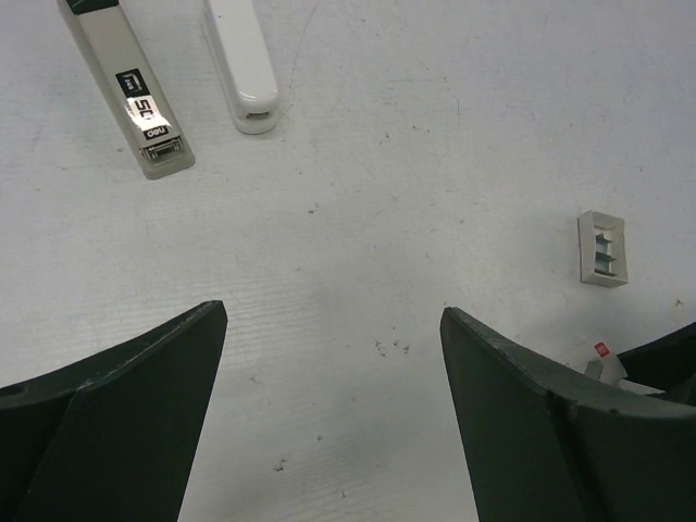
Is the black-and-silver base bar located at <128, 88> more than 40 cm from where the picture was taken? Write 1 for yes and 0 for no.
0
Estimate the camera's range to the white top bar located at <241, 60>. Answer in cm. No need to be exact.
26 cm
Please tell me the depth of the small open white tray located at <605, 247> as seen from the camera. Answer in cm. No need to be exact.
32 cm
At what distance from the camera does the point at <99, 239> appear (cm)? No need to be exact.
25 cm
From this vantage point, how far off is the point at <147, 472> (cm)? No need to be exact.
9 cm
